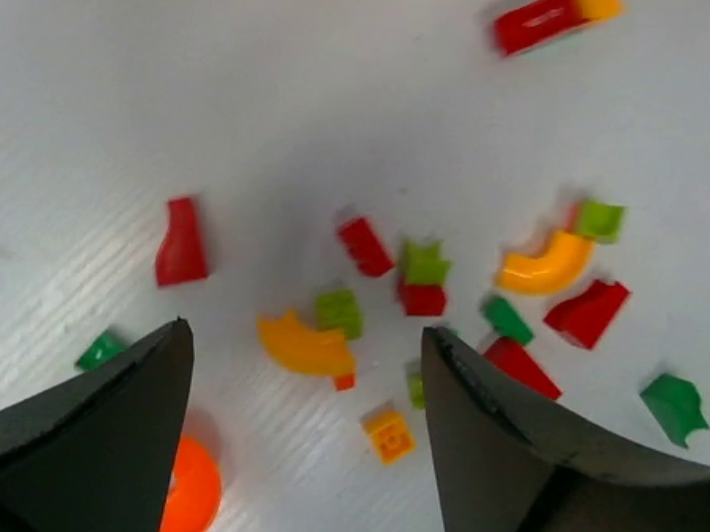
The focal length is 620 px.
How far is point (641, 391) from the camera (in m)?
0.286
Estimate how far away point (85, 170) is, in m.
0.235
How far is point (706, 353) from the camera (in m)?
0.292
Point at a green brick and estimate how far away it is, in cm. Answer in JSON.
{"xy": [497, 308], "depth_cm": 26.0}
